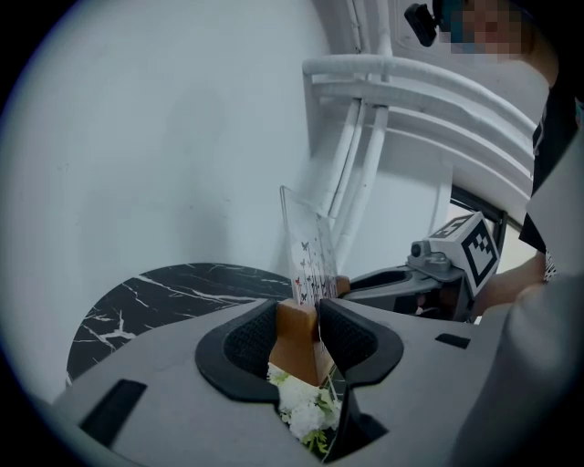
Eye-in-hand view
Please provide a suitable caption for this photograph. A gripper holds a clear, decorated sheet with a brown base in a white room with pipes along the wall.
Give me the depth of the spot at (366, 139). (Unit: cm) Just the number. 72.9
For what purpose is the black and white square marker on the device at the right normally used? Such a marker is normally used to help a camera track the position and orientation of the device.
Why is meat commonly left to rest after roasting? Resting allows the juices to redistribute, so that the meat loses less liquid when it is carved.
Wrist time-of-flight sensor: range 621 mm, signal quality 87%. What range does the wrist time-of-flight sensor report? The wrist time-of-flight sensor reports a range of 621 mm.
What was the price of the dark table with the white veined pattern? The photo cannot show that.
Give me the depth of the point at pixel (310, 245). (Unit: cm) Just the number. 11.8
